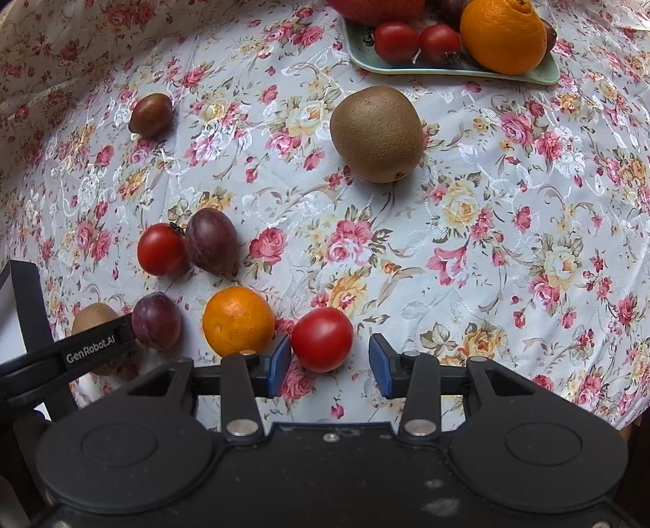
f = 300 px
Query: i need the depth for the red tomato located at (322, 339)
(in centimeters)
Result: 13.0 centimeters.
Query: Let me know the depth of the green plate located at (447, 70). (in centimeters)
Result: 16.7 centimeters.
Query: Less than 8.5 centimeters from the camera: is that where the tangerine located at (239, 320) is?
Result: No.
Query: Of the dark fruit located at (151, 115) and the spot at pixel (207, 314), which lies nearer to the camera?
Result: The spot at pixel (207, 314).
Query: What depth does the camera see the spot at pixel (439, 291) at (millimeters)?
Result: 166 millimeters.
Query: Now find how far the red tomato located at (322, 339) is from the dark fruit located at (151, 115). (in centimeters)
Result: 20.1 centimeters.
